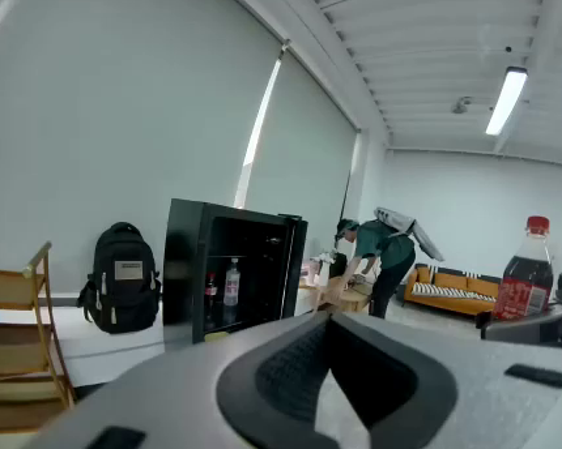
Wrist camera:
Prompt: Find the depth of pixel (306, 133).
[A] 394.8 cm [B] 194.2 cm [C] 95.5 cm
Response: [B] 194.2 cm

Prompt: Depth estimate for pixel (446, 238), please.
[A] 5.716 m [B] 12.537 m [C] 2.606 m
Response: [C] 2.606 m

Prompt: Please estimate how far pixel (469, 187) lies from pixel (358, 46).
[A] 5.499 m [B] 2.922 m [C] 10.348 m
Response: [B] 2.922 m

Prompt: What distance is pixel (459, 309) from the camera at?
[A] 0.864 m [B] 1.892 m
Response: [B] 1.892 m

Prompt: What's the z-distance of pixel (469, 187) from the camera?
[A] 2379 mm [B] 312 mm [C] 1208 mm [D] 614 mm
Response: [A] 2379 mm

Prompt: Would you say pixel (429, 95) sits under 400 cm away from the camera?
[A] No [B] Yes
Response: [B] Yes

